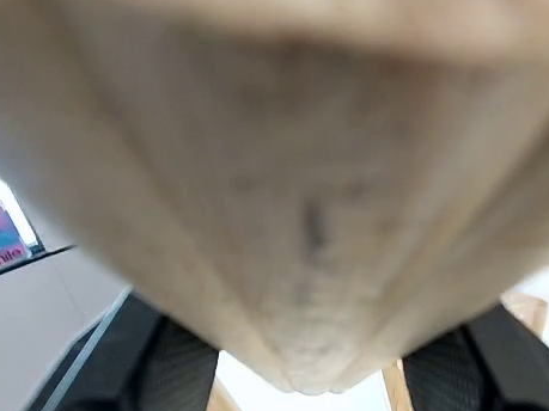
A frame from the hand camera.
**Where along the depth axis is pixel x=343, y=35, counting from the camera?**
41 mm.

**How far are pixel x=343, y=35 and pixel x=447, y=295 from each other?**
43 mm.

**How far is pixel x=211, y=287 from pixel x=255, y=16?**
41 mm.

